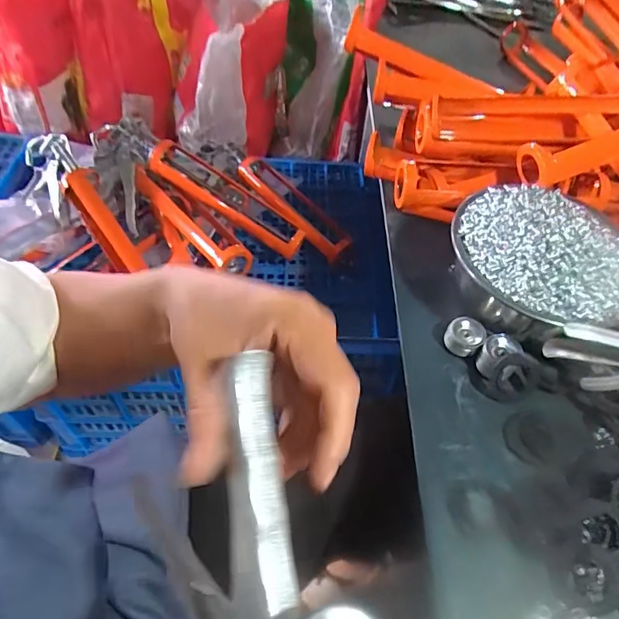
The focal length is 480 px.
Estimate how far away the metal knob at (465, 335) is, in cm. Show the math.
Edge pixels: (442, 336), (487, 336)
True span ≈ 4.3 cm
Span in pixels = 487 - 442 = 45 px
Depth = focal length * true span / span in pixels = 480 * 4.3 / 45 = 45.9 cm
